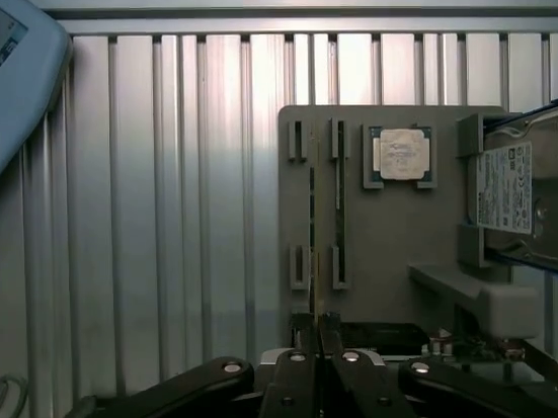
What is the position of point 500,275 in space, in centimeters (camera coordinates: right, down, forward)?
(20.3, 6.1, 35.7)

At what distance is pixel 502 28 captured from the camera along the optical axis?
0.355 meters

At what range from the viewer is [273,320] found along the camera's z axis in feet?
1.185

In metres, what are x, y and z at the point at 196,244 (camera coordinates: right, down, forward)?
(-0.073, 0.032, 0.361)

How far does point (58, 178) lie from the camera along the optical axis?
36.1 centimetres

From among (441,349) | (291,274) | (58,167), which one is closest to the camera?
(441,349)

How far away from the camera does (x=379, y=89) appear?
359mm

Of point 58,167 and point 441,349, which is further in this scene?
point 58,167

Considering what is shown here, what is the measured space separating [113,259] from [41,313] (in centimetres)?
8.3

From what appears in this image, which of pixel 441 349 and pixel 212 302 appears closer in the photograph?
pixel 441 349

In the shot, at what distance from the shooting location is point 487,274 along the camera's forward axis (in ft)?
1.165

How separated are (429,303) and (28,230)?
0.366m

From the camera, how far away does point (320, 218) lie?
0.352 meters

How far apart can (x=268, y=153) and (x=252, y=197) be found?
0.140 feet

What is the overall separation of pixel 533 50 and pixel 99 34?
0.398 meters

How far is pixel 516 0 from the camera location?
355 mm

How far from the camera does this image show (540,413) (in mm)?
80

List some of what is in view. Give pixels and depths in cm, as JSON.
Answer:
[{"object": "hard drive", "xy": [535, 190], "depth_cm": 25.2}]
